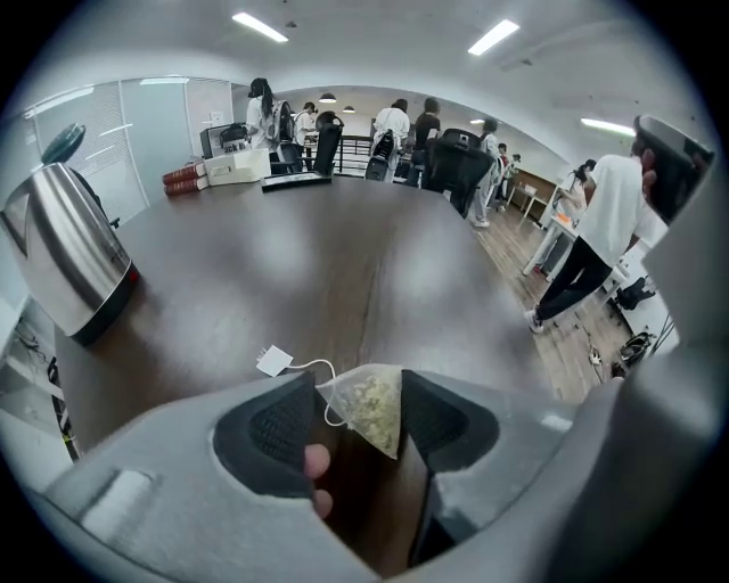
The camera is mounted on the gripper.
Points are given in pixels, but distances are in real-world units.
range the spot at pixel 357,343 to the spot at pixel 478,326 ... 12.1 centimeters
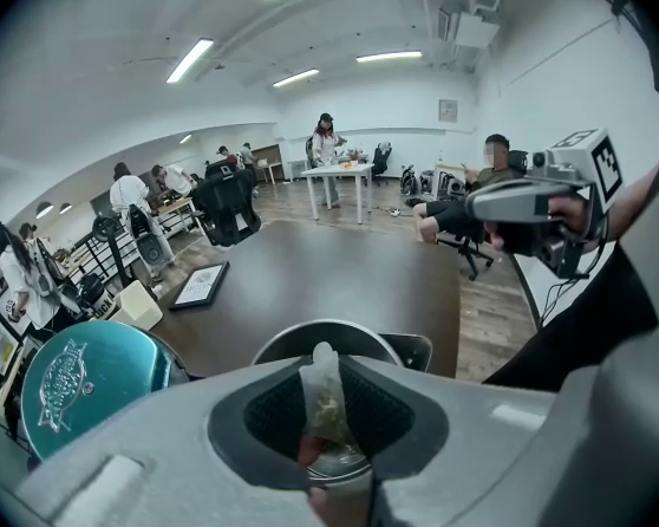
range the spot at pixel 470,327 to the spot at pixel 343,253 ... 127.2 centimeters
